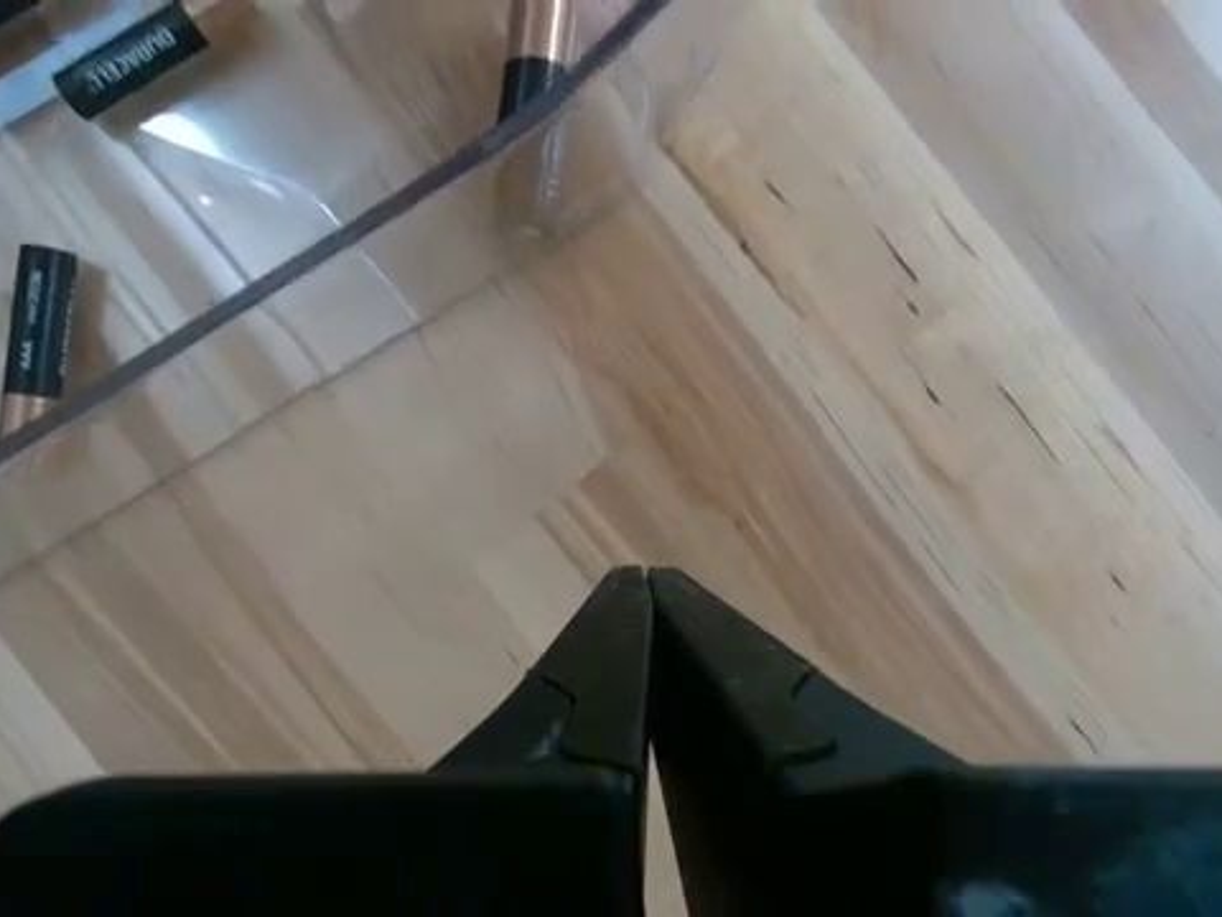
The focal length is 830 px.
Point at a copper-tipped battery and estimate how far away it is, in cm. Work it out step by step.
Position in the image: (47, 268)
Edge pixels: (29, 422), (50, 248)
Size in the image = √((50 - 29)² + (422 - 248)²) = 175 px
True size ≈ 3.7 cm
Depth = focal length · true size / size in the image = 830 · 3.7 / 175 = 17.5 cm
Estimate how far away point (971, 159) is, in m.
0.18
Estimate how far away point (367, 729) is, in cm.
17.7
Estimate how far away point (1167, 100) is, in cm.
18.5
